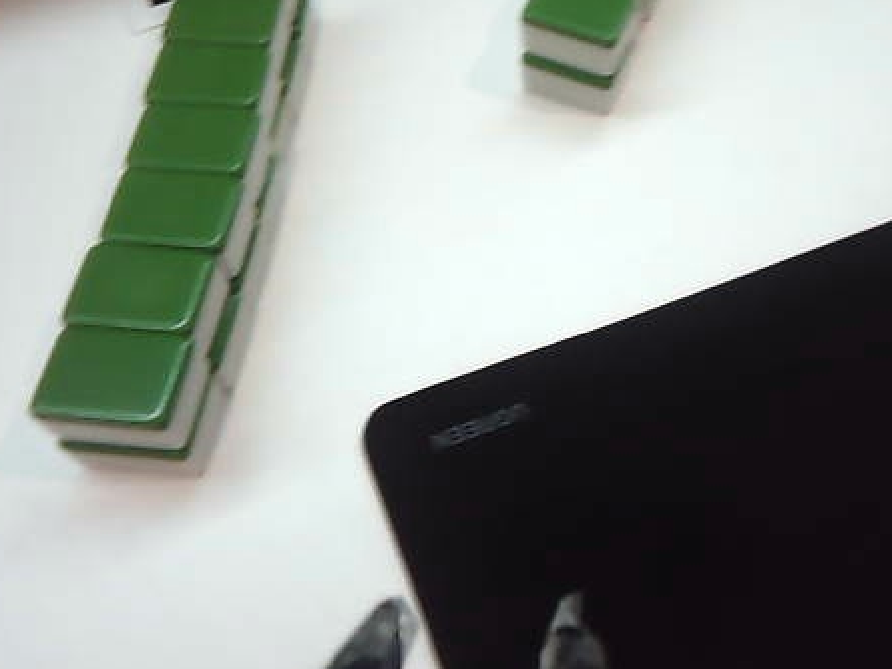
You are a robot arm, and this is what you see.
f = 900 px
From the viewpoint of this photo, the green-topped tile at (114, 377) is 0.288 m away.
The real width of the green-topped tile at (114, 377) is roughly 0.044 m.
